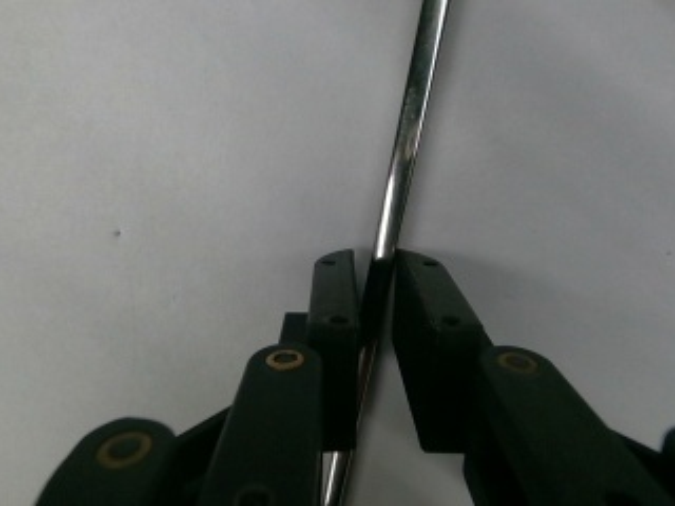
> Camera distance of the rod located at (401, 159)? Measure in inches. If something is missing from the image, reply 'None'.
Approx. 4.1 inches.
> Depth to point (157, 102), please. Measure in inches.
Approx. 4.0 inches.
